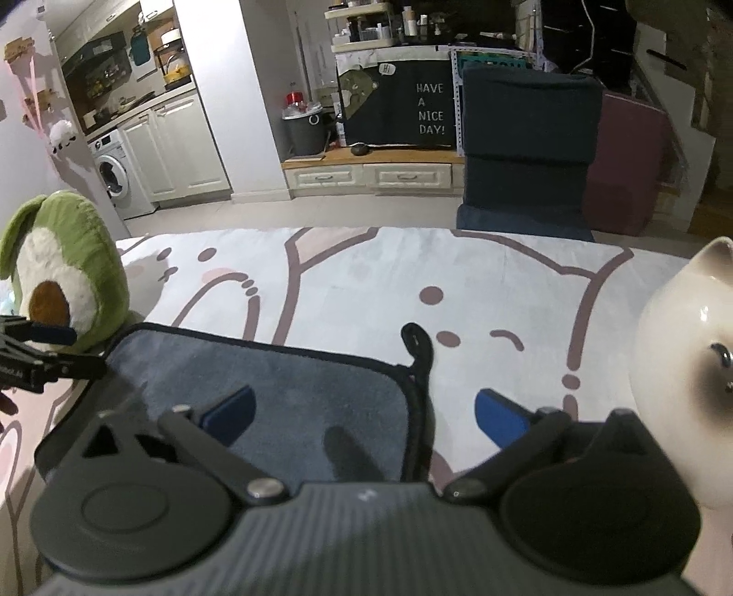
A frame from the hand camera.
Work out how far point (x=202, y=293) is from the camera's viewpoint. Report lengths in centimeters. 32.4 cm.
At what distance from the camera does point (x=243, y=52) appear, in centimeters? 136.8 cm.
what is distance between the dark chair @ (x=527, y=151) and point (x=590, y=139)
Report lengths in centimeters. 19.7 cm.
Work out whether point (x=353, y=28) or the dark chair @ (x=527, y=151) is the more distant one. Point (x=353, y=28).
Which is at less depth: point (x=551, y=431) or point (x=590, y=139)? Point (x=551, y=431).
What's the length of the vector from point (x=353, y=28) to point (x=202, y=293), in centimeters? 176.9 cm.
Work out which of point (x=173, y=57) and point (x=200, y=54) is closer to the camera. Point (x=200, y=54).
